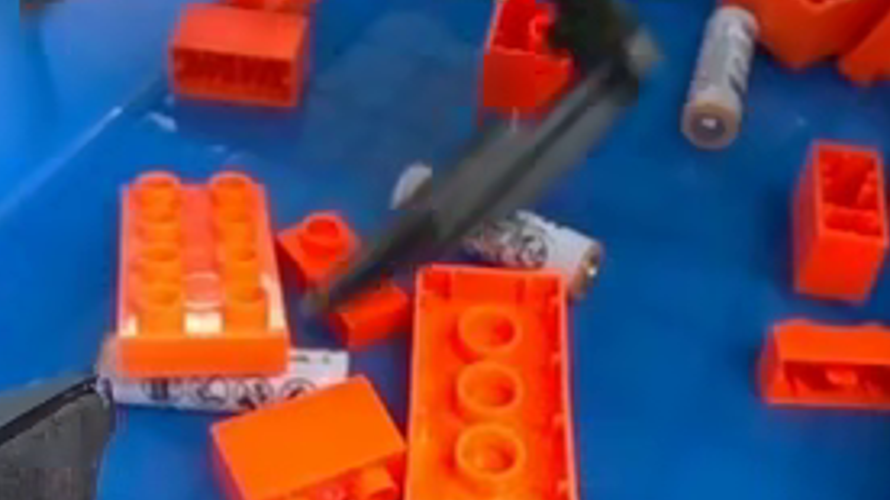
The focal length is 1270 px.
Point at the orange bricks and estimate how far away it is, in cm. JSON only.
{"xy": [494, 398], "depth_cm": 23.1}
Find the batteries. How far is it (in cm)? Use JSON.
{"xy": [720, 75], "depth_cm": 29.4}
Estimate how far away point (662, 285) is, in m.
0.264
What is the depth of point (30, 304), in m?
0.248
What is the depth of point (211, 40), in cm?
28.8
